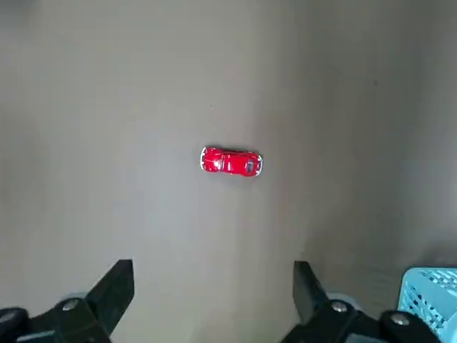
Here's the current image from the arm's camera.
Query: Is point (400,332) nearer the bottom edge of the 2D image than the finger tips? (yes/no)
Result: yes
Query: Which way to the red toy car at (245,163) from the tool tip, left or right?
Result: right
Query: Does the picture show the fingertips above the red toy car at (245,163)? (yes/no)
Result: no
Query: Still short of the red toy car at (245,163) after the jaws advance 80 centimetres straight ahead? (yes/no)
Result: no
